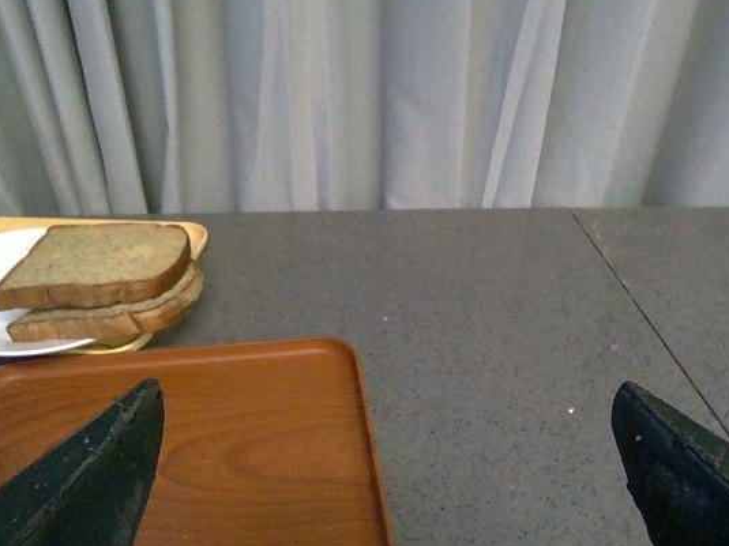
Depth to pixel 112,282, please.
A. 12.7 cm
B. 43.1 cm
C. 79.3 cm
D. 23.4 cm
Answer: B. 43.1 cm
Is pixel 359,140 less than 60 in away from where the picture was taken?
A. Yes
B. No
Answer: A. Yes
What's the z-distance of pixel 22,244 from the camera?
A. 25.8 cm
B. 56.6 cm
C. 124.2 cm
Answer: B. 56.6 cm
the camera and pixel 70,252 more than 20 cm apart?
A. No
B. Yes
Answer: B. Yes
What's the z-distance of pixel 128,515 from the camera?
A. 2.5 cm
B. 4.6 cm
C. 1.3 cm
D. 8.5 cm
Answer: D. 8.5 cm
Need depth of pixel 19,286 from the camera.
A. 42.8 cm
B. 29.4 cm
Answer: A. 42.8 cm
